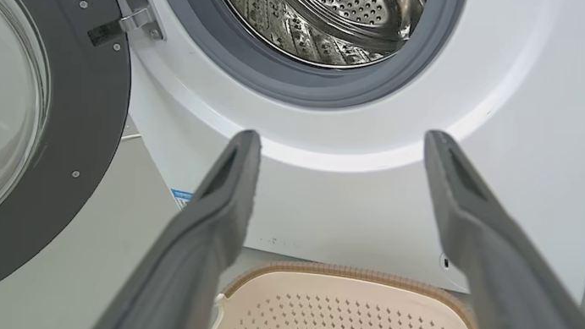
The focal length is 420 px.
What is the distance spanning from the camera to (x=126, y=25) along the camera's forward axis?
49.8 centimetres

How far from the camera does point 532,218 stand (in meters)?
0.44

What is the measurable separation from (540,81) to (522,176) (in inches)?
4.45

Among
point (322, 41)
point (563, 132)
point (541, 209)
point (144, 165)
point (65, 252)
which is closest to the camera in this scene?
point (563, 132)

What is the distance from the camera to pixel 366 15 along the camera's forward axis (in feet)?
2.58

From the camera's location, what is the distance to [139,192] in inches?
40.46

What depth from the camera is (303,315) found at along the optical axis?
0.58 meters

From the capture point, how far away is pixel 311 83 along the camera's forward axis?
49.1 centimetres

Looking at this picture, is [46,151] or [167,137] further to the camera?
[167,137]

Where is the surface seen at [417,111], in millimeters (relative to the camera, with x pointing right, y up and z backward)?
(135, 57, -440)

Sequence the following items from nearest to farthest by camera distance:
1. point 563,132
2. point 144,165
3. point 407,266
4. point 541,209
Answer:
point 563,132
point 541,209
point 407,266
point 144,165

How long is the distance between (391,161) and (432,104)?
0.290 feet

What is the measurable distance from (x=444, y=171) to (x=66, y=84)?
47.2cm

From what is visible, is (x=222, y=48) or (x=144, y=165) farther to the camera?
(x=144, y=165)

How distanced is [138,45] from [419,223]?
0.43 meters

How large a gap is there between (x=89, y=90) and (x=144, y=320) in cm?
47.6

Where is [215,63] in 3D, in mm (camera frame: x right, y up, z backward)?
(-96, 127, -524)

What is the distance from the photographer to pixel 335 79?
18.96 inches

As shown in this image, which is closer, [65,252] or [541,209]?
[541,209]

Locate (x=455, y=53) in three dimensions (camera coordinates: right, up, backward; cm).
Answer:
(15.6, 10.6, -38.2)

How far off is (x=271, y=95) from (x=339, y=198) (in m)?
0.16

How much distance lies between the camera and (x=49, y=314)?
80.1 cm

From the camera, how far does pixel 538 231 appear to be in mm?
453
